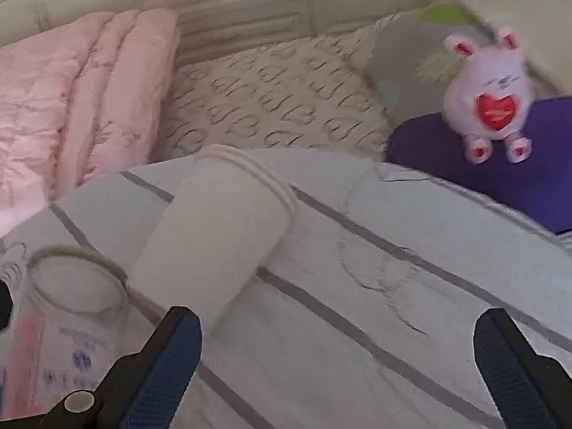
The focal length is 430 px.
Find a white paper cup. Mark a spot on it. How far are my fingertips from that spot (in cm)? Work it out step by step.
Where the fingertips would meet: at (338, 321), depth ≈ 12.9 cm
White paper cup: at (232, 210), depth ≈ 22.1 cm
Forward = object depth - fingertip depth = 22.1 - 12.9 = 9.2 cm
Right of the fingertips ≈ -5.4 cm
Down from the fingertips ≈ -3.2 cm
Straight-line distance = √(forward² + right² + down²) = √(9.2² + (-5.4)² + (-3.2)²) = 11.1 cm
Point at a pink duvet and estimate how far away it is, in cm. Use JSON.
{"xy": [26, 122], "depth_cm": 74.7}
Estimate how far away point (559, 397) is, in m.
0.071
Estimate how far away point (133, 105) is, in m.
0.873
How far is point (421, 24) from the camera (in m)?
1.081
